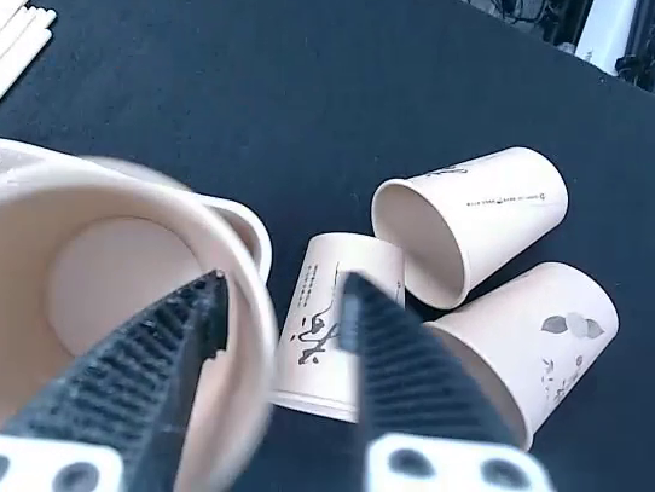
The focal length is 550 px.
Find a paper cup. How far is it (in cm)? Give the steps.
Position in the image: (459, 219)
Edges: (435, 171), (508, 261)
Span in pixels = √((508 - 435)² + (261 - 171)²) = 116 px
Actual span ≈ 5.9 cm
Depth = focal length × actual span / span in pixels = 550 × 5.9 / 116 = 28.0 cm
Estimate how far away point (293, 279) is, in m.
0.316
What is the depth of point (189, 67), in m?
0.339
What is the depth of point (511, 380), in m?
0.245
